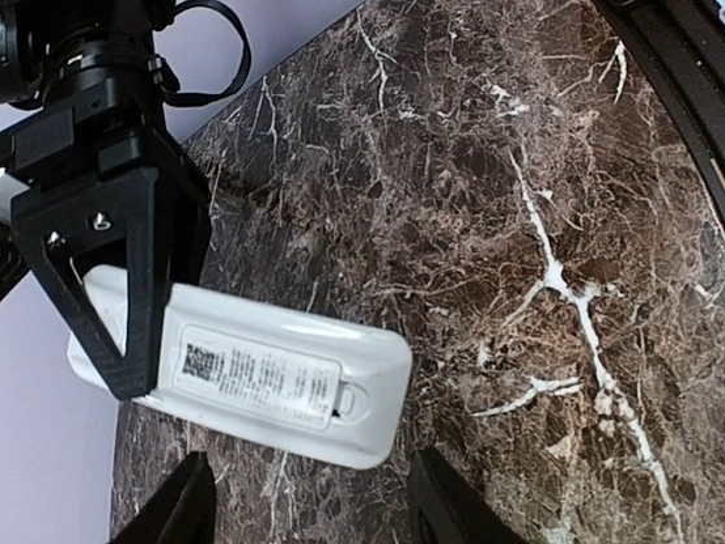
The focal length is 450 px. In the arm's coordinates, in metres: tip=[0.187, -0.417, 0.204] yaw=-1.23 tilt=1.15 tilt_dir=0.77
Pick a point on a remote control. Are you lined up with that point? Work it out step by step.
Remote control: pixel (274, 381)
Where the gripper would land, going straight down: (541, 453)
Gap right in the image ≈ -0.034 m
Gap up in the image ≈ 0.030 m
Image right, in the arm's axes = (cos(yaw), sin(yaw)) = (cos(-1.23), sin(-1.23)) = (0.334, -0.942)
Image up, in the arm's axes = (-sin(yaw), cos(yaw)) = (0.942, 0.334)
Move = gap right * image right + gap up * image up = -0.034 * (0.334, -0.942) + 0.030 * (0.942, 0.334) = (0.017, 0.042) m
Target = tip + move = (0.187, -0.417) + (0.017, 0.042) = (0.204, -0.375) m
Length of the move = sqrt(0.017^2 + 0.042^2) = 0.045 m
Lined up (within 0.02 m)? 0.045 >= 0.02, so no
